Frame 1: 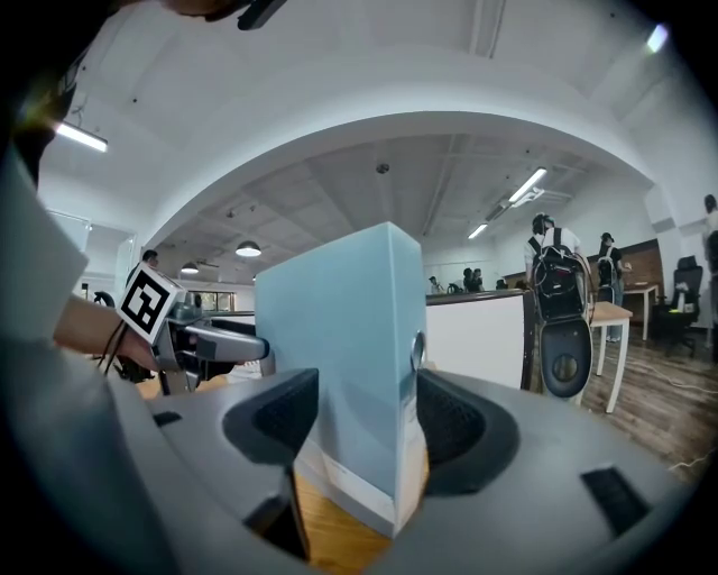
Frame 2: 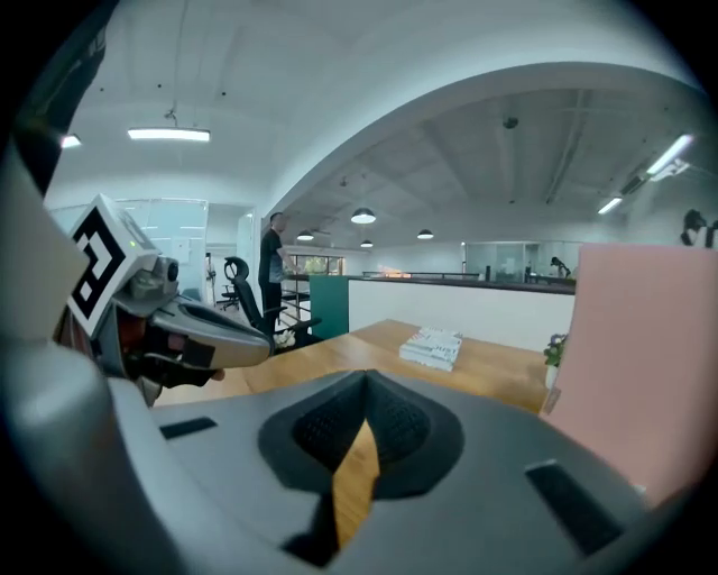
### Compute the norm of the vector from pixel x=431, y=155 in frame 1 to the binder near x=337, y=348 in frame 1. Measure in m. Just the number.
3.67

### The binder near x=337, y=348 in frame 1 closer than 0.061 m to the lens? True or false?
False

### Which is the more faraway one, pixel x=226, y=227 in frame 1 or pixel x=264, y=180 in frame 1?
pixel x=226, y=227 in frame 1

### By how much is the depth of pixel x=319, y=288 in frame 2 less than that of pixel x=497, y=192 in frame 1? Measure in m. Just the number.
1.88

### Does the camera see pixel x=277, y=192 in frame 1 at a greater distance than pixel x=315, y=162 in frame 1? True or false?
True

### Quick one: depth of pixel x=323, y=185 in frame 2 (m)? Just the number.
4.20

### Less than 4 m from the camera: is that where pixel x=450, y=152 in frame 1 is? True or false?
True

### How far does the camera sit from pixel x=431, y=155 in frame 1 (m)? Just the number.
2.56

